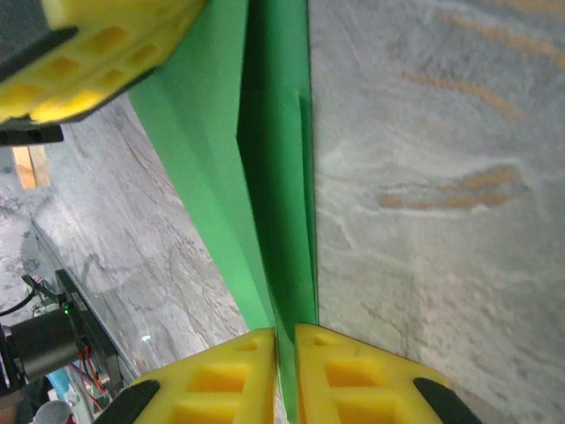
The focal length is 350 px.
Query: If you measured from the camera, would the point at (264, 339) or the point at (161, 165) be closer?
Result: The point at (264, 339).
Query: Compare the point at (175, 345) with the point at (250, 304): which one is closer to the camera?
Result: The point at (250, 304).
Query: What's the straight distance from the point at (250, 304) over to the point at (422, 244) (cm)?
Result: Approx. 6.0 cm.
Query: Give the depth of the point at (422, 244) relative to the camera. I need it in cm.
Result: Approx. 6.2 cm.
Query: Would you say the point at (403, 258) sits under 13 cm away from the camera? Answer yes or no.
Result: Yes.
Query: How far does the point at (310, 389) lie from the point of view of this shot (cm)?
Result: Approx. 6.3 cm.
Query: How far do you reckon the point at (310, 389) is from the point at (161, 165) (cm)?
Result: Approx. 10.4 cm.
